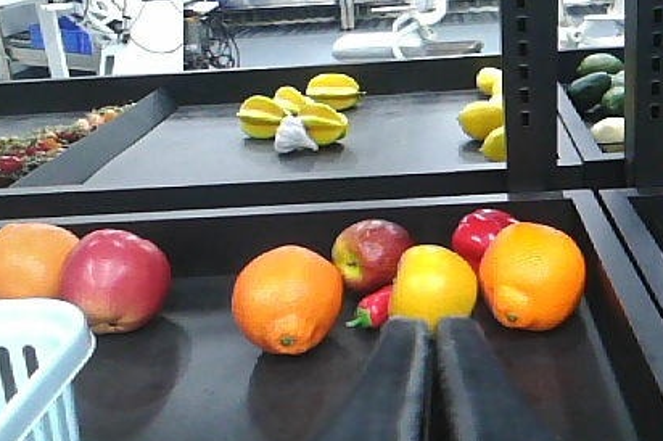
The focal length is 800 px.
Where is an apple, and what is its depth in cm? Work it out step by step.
Pixel: (116, 274)
Opposite edges: (80, 239), (152, 318)
Apparent span = sqrt((152 - 80)^2 + (318 - 239)^2) = 107 px
Real span: about 9.5 cm
Depth = focal length * real span / apparent span = 800 * 9.5 / 107 = 71.0 cm
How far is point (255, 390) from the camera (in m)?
0.641
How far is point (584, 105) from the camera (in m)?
1.333
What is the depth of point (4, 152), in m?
1.270
